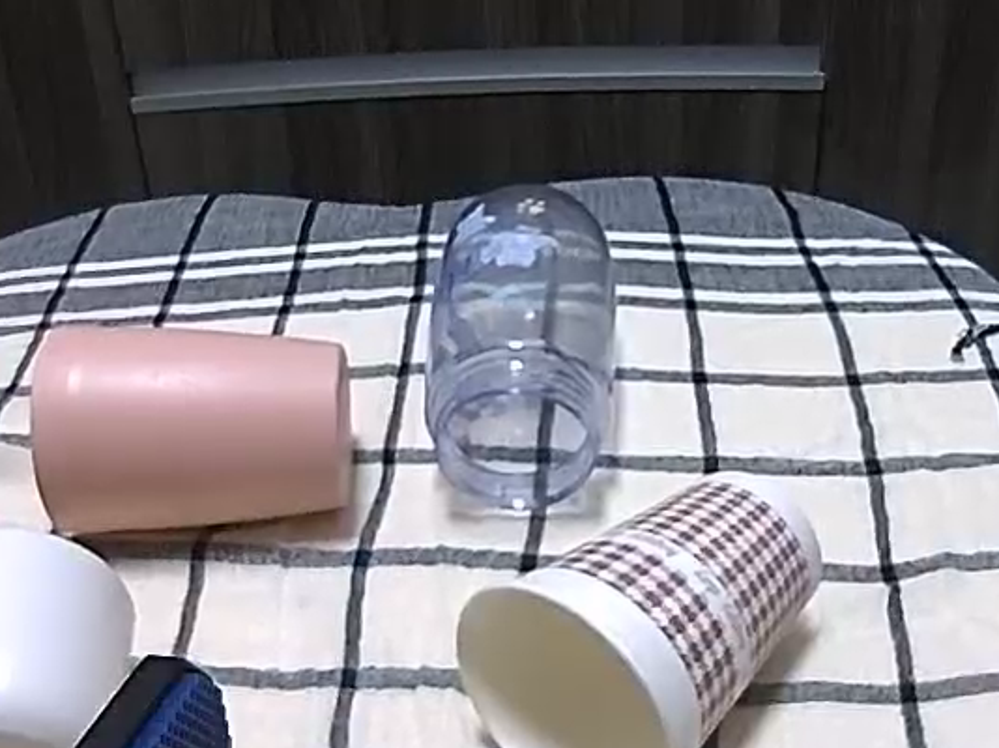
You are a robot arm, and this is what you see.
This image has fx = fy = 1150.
Q: Would a robot that believes the paper cup located at (x=597, y=666) is further left than the white cup located at (x=27, y=623) in this view be mistaken?
A) yes B) no
A: A
Q: With image x growing to the right, if the target is the white cup located at (x=27, y=623) and the gripper is at the paper cup located at (x=597, y=666), is the error (target x minus gripper x) positive or negative?
A) positive B) negative
A: B
